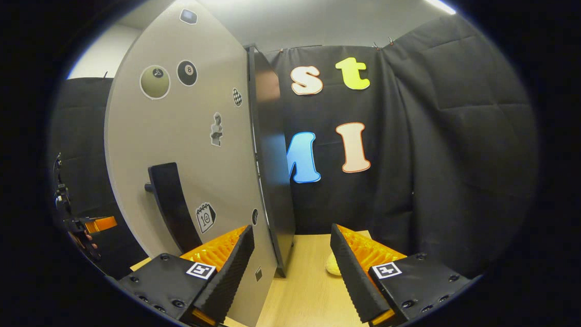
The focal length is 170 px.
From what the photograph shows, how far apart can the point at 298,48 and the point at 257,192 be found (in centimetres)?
107.3

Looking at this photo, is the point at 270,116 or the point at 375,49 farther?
the point at 375,49

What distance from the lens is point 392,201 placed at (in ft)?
2.622

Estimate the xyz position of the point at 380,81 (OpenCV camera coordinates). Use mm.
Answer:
(571, -586, 818)

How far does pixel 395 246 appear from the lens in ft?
2.458

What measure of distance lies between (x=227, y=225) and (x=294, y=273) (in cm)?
52.2

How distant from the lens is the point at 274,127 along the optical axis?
0.545m

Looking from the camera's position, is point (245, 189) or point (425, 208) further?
point (425, 208)

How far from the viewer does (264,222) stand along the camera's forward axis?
1.374ft

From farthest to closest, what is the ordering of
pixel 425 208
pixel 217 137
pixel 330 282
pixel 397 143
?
1. pixel 397 143
2. pixel 425 208
3. pixel 330 282
4. pixel 217 137

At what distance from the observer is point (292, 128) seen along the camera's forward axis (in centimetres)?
89.9

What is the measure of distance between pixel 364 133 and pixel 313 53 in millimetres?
687

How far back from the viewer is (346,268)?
0.289ft

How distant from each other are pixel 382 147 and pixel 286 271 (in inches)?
34.24

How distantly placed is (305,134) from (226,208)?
700mm

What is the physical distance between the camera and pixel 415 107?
0.654m

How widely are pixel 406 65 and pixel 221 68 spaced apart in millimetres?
1001

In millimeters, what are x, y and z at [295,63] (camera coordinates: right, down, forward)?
(27, -716, 874)

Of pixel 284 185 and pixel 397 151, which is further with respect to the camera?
pixel 397 151

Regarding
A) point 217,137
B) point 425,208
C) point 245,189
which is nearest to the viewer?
point 217,137

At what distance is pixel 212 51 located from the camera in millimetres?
219

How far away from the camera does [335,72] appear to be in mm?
869

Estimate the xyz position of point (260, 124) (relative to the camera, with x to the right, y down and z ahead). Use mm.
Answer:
(-77, -114, 410)
